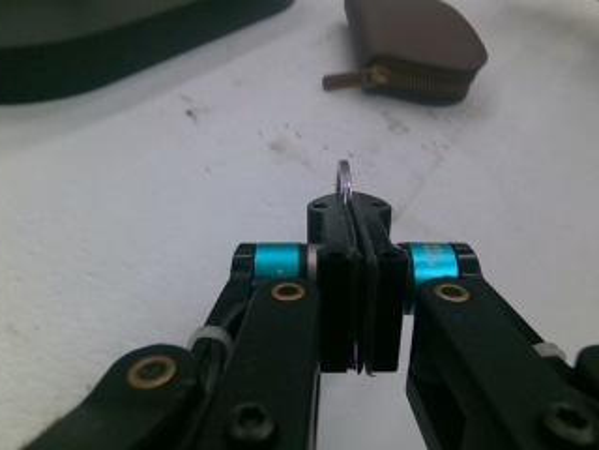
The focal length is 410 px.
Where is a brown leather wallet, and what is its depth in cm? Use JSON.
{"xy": [420, 53], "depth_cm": 24.6}
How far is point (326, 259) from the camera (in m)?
0.08
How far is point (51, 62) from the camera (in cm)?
19.5
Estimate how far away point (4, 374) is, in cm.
12.6
